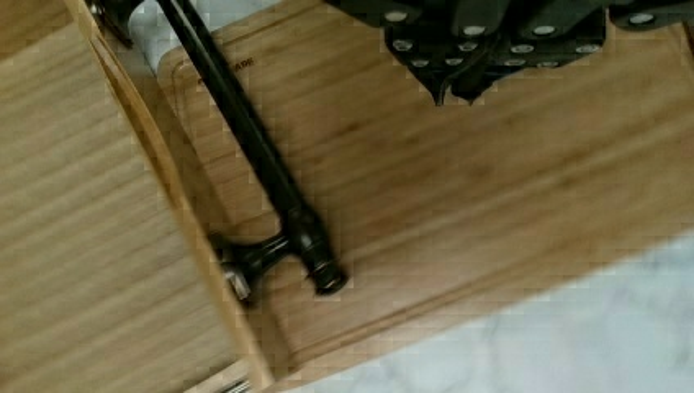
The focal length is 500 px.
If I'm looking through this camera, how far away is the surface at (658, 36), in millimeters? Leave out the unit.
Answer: 396
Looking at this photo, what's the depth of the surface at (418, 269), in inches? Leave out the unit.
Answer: 14.7
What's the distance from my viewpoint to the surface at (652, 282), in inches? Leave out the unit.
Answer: 14.5
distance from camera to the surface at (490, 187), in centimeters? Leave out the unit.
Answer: 38.3
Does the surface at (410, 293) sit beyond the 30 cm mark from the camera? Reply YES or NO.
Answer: YES
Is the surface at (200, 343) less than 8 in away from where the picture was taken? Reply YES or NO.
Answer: NO
